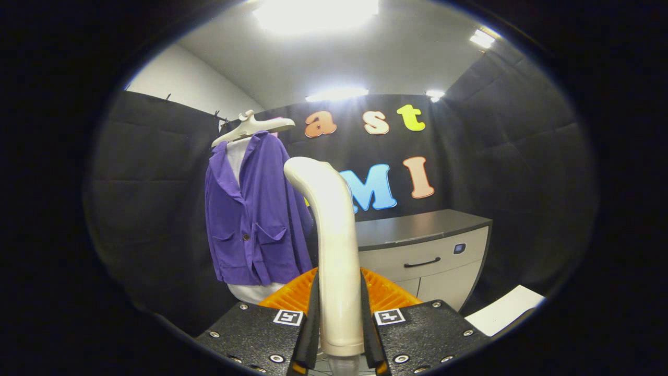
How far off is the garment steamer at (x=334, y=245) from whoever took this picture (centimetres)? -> It's roughly 12.3 cm from the lens.
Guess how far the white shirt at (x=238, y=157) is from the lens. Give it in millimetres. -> It's about 525 mm away.
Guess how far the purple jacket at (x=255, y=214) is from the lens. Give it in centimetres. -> 45.6 cm or so.
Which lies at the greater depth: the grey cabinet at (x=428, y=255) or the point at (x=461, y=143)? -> I'd go with the point at (x=461, y=143).
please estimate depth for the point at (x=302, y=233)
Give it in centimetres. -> The depth is 49.1 cm.
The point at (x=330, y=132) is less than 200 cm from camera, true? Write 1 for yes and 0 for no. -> 1
